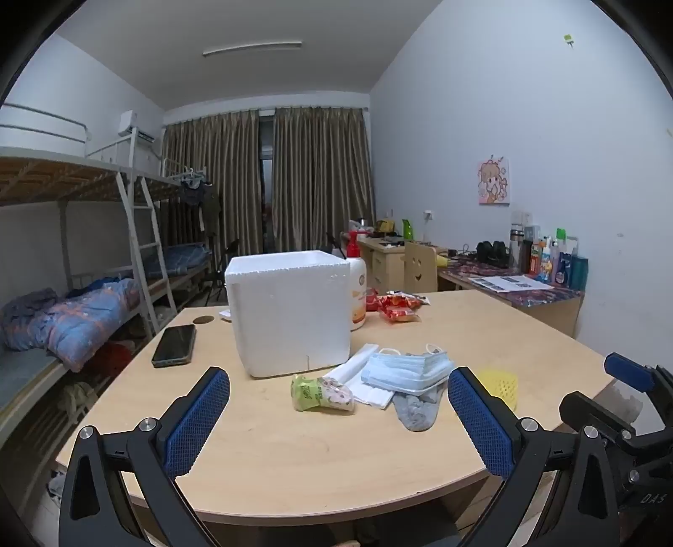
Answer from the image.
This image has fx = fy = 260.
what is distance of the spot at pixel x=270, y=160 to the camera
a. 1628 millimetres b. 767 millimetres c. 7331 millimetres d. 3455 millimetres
d
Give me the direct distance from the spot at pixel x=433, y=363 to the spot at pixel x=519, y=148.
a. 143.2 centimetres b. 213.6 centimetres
a
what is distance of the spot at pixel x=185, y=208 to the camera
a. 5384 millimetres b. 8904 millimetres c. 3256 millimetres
c
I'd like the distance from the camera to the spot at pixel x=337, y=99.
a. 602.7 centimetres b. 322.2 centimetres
b
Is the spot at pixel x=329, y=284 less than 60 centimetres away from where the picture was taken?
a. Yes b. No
a
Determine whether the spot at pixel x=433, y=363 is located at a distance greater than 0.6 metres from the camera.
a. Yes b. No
b
